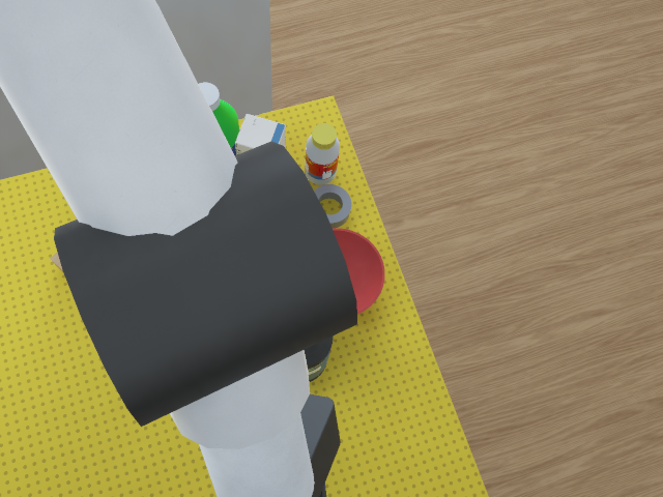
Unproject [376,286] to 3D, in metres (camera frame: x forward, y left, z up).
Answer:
(0.892, -0.056, -0.047)

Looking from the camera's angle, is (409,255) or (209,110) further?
(409,255)

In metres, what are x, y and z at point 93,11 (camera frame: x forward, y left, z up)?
(0.254, 0.084, 0.083)

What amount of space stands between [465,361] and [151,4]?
5.459 ft

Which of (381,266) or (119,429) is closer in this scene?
(119,429)

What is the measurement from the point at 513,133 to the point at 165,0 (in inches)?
46.47

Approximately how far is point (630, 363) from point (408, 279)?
609mm

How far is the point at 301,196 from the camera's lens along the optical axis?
27.9 centimetres

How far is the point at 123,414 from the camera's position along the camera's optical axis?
2.758 feet

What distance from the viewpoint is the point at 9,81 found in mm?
263

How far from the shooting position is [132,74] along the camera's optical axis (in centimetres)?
26.0

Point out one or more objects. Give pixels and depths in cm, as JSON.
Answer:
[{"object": "bottle", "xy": [321, 154], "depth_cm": 89.4}]

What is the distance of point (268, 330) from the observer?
28.0cm

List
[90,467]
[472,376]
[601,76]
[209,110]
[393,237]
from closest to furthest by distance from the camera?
[209,110], [90,467], [472,376], [393,237], [601,76]

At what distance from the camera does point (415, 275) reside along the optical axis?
6.293 feet

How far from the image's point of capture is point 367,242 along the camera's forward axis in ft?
2.966

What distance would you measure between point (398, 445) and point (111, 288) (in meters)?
0.644

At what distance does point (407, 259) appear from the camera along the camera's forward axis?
76.13 inches
